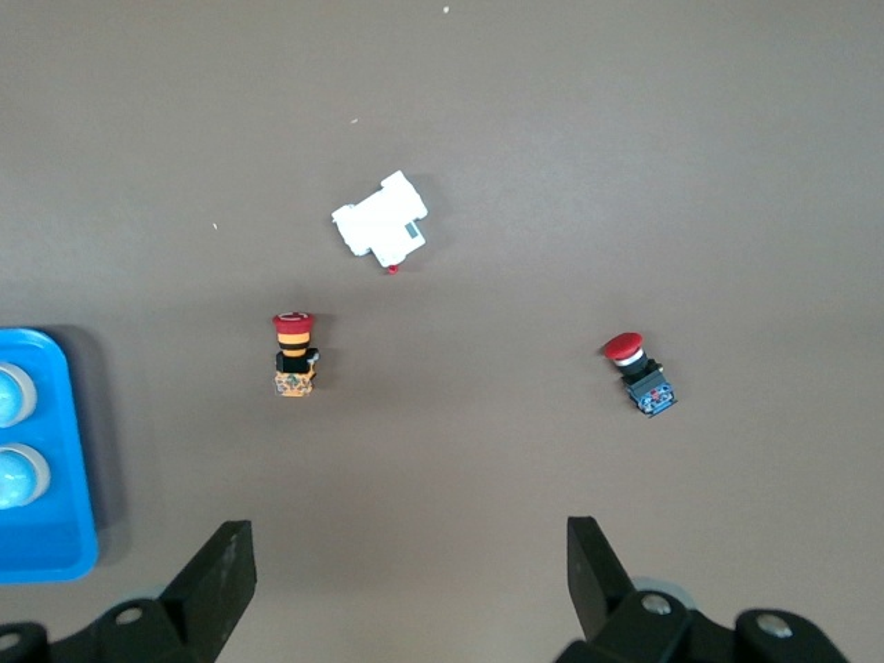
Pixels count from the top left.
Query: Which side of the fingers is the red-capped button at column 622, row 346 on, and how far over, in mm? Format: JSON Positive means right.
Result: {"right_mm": 182}
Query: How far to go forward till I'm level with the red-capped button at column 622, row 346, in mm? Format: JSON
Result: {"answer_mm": 346}
